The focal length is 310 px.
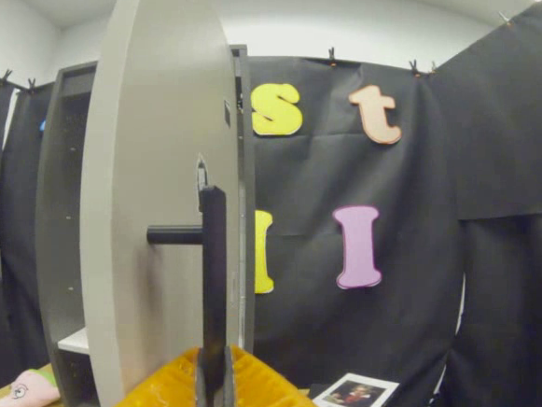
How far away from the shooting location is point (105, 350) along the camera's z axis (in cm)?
8.5

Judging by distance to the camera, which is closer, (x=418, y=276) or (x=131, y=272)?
(x=131, y=272)

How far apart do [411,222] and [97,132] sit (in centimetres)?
87.3

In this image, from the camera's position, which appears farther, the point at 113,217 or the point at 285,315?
the point at 285,315

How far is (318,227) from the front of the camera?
2.884ft

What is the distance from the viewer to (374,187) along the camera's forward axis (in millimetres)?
863

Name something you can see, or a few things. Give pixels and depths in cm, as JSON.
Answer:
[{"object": "black door handle", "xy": [213, 273], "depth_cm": 11.0}]

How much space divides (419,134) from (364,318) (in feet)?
2.166

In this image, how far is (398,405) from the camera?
0.704m

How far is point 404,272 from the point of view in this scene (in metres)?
0.793

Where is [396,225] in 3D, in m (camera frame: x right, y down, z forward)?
(0.375, 0.063, 0.825)

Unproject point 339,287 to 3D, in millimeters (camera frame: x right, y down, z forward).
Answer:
(207, 268, 826)

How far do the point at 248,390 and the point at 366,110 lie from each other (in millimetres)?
990

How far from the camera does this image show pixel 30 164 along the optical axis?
781mm

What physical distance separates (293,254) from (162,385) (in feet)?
2.632

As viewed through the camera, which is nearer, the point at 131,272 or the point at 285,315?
the point at 131,272

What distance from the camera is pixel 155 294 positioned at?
11.8cm

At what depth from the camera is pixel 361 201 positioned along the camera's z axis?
0.867 meters
